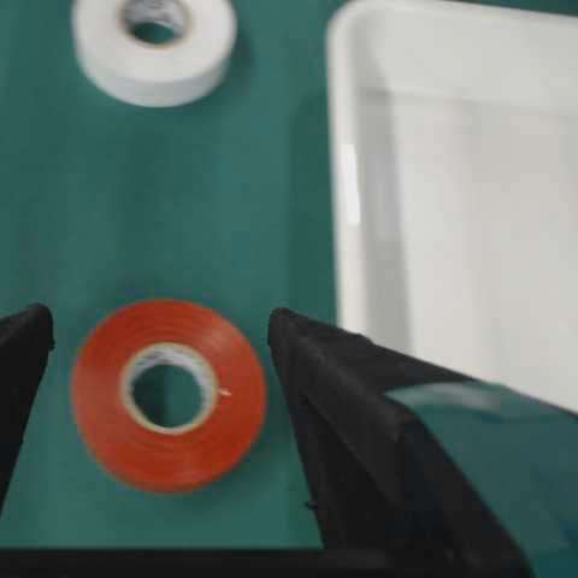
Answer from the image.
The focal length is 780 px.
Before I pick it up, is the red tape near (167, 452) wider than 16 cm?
Nope
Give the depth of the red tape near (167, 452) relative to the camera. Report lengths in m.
0.290 m
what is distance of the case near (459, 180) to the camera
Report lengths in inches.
14.8 in
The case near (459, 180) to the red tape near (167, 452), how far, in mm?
198 mm
